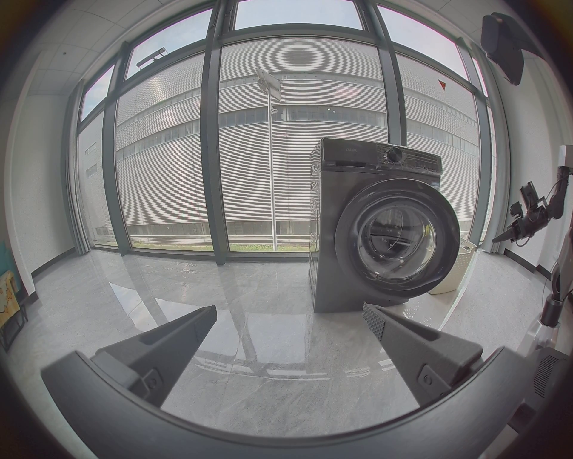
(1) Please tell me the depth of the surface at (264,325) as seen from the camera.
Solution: The depth is 707 millimetres.
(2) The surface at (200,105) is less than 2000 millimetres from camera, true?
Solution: yes
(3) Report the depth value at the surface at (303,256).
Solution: The camera is 1316 millimetres from the surface at (303,256).
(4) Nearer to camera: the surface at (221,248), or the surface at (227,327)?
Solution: Pretty sure it's the surface at (227,327).
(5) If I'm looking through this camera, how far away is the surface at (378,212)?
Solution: It's about 579 millimetres away.
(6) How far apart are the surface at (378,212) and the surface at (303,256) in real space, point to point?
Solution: Roughly 831 millimetres in a straight line.
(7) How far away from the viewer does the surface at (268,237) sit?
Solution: Estimated at 1341 millimetres.
